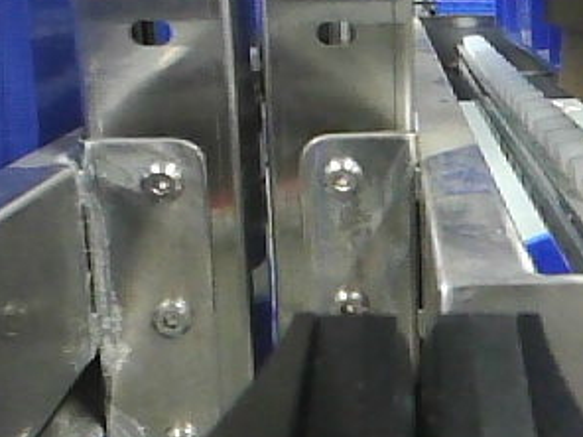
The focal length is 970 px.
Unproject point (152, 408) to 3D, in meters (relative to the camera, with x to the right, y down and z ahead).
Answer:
(-0.046, 0.063, 0.348)

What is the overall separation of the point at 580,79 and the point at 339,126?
0.963 feet

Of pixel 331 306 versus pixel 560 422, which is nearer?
pixel 560 422

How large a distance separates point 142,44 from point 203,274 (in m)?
0.080

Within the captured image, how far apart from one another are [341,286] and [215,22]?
0.097 m

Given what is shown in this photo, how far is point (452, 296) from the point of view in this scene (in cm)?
21.1

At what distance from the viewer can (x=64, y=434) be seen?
35.5cm

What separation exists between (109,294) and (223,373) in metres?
0.050

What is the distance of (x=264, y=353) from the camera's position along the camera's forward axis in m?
0.357

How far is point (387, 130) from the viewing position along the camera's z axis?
0.321 m

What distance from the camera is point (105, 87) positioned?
29.9 centimetres

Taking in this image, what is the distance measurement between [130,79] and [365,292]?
10.5 centimetres

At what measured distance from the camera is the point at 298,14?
290 mm

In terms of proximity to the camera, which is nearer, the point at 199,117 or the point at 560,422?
the point at 560,422

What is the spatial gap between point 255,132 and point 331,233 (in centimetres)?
4.2

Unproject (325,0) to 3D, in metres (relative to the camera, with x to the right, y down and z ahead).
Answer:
(0.010, -0.066, 0.291)

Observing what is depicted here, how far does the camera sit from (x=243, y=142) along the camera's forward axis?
317mm

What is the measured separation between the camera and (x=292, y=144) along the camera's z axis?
309mm

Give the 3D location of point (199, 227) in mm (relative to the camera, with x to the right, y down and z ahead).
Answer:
(-29, 3, 322)

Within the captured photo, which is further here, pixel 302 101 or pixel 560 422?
pixel 302 101

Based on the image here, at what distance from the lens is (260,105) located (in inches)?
12.35
